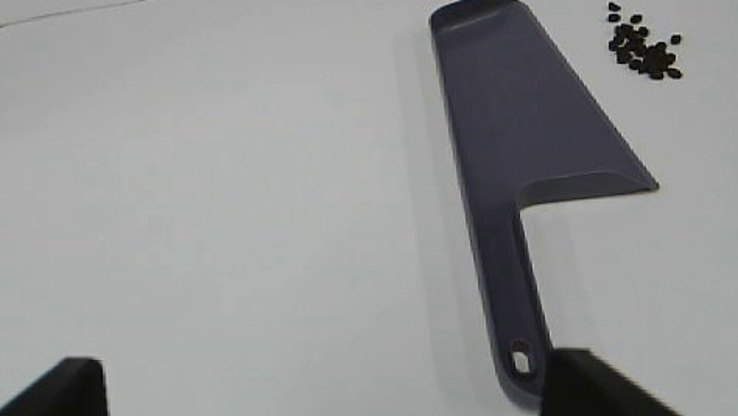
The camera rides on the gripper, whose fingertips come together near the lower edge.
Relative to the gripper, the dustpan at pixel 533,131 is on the right.
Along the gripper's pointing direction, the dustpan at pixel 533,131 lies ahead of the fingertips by 381 mm.
